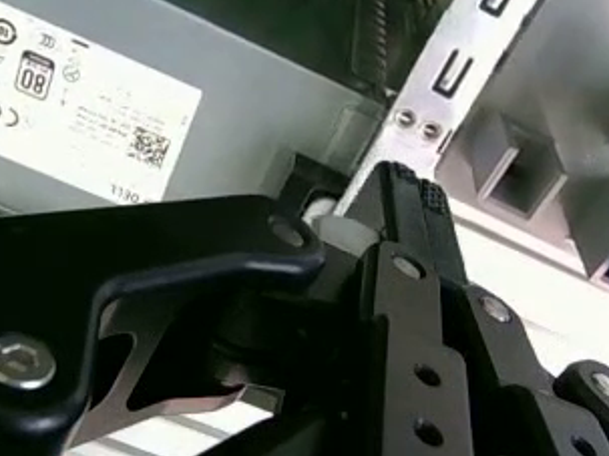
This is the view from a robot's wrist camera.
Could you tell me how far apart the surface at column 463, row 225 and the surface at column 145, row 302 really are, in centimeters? Around 32.7 cm, point to point.
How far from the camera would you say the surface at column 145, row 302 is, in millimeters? It's about 95 mm away.
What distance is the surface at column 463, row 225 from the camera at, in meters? It's 0.406 m away.
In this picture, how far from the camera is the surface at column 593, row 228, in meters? The surface at column 593, row 228 sits about 0.376 m away.
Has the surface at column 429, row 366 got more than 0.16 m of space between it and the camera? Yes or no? No
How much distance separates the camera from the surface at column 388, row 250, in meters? The camera is 0.124 m from the surface at column 388, row 250.
